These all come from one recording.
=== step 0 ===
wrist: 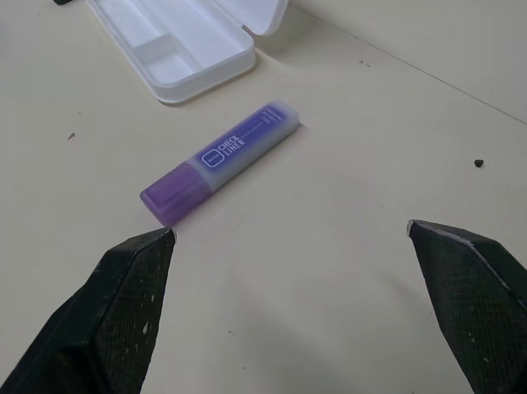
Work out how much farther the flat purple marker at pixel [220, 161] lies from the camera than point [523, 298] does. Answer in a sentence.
It's 15.0 centimetres deeper.
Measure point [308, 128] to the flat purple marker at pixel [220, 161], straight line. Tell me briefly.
~7.0 centimetres
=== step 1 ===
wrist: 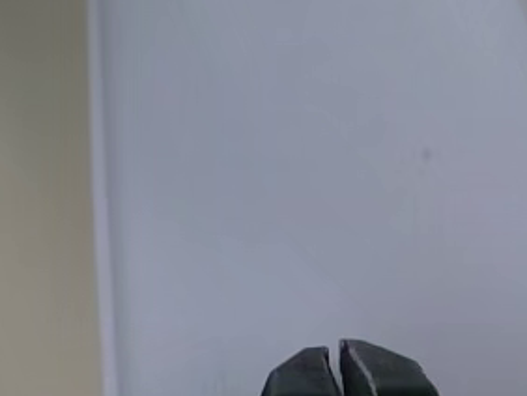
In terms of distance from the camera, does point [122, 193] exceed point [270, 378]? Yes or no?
yes
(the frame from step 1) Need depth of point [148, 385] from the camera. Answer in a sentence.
The depth is 12.9 centimetres.
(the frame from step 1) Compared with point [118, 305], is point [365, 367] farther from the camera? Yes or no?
no
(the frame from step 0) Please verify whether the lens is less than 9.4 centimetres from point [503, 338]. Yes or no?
yes
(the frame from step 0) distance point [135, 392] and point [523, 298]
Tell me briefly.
Close to 7.7 centimetres.
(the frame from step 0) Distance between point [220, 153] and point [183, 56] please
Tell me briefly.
Close to 12.2 centimetres.
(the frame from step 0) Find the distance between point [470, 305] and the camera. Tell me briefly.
Maybe 7.3 centimetres.
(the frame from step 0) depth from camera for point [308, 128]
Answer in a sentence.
I'd say 24.1 centimetres.
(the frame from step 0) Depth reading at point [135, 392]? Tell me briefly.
Maybe 7.1 centimetres.
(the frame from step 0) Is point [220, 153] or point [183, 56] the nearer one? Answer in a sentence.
Point [220, 153] sits closer.
